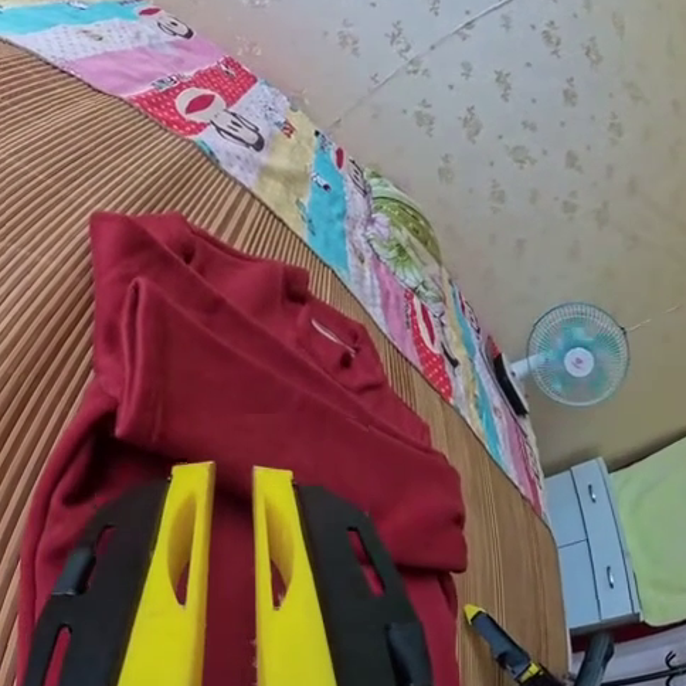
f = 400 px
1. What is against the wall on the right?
It is an electric fan with a round wire cage.
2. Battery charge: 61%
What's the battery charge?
The battery charge is 61%.
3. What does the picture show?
A yellow and black gripper is held over a red long-sleeved garment on a brown mat in a room with a fan.
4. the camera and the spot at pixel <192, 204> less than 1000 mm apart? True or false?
True
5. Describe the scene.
A red long-sleeved garment lies partly folded on a ribbed brown mat, with yellow and black gripper fingers over it. A colourful patterned cloth with cartoon faces runs along the far edge, beside a wall with a small floral print. A fan, a pale drawer unit and another yellow and black gripper are on the right.
